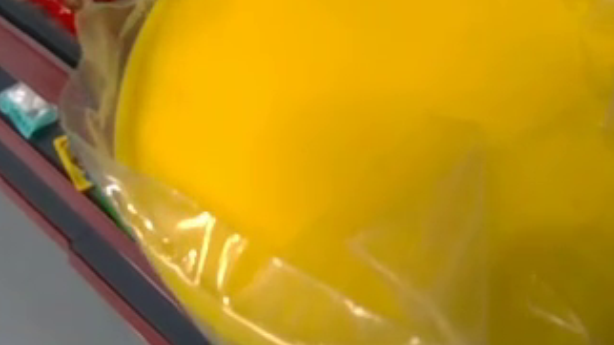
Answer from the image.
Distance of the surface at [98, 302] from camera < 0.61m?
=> no
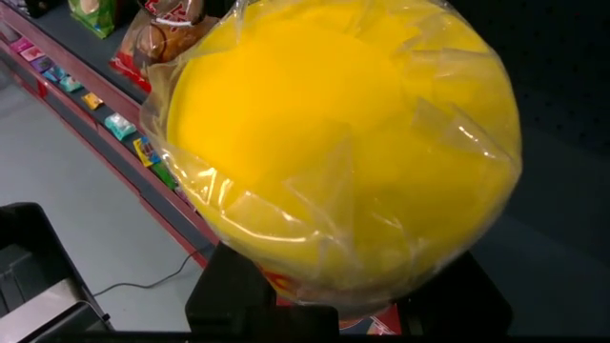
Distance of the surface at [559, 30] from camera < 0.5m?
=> yes
